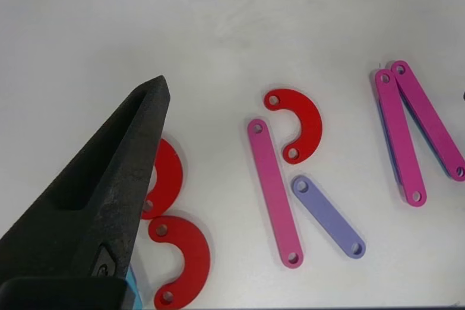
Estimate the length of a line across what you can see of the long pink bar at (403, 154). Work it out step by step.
Actual size ≈ 12.9 cm
Opposite edges: (381, 70), (417, 206)
Size in the image = sqrt((417 - 381)^2 + (206 - 70)^2) = 141 px
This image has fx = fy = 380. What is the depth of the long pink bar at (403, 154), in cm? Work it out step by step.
Distance from the camera = focal length * actual size / size in the image = 380 * 12.9 / 141 = 34.8 cm
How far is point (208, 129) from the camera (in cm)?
33.1
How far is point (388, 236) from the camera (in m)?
0.34
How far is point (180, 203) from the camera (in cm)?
31.3
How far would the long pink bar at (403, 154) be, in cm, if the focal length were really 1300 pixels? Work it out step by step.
Distance from the camera = focal length * actual size / size in the image = 1300 * 12.9 / 141 = 118.9 cm
